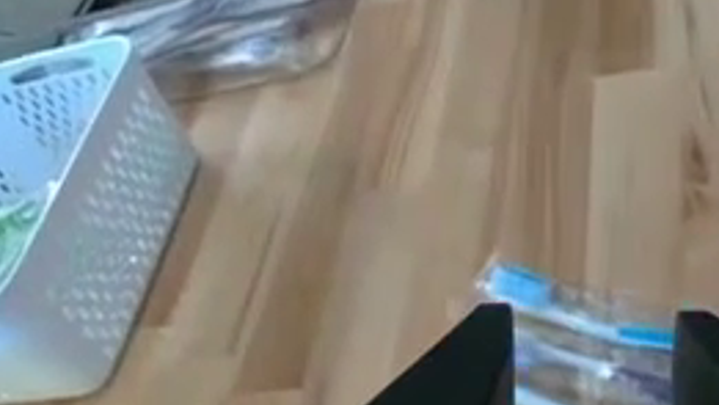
(1) I want to know how far point (406, 304) is from the camera.
Solution: 42.2 centimetres
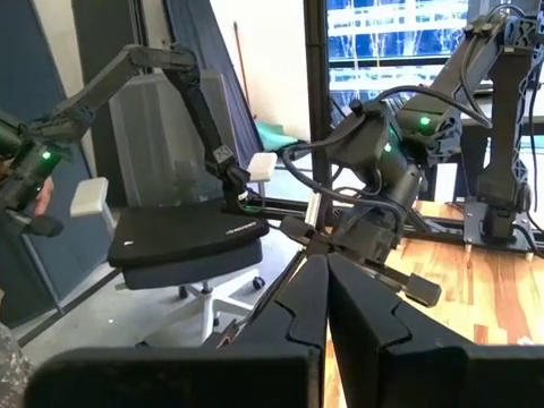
(2) I want to know how far point (234, 147) is from the camera.
Solution: 156.9 centimetres
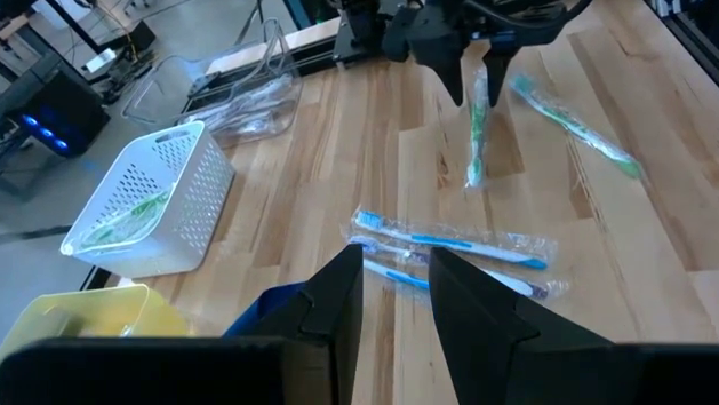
(3) I want to know how far point (710, 203) is from the camera.
Solution: 28.6 centimetres
